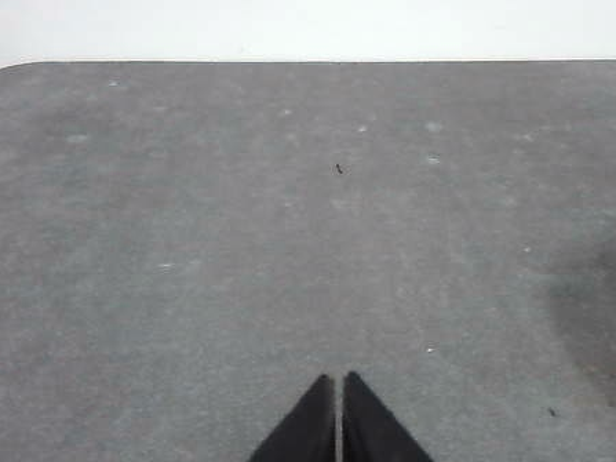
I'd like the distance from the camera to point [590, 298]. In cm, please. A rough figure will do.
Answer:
about 34cm
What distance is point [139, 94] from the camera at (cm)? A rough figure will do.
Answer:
about 61cm
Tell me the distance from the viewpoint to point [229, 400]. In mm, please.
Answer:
about 278mm
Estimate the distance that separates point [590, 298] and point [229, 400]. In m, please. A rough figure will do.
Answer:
about 0.20m
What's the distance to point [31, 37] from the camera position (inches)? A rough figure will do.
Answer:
about 27in
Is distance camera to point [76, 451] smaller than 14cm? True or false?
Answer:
false
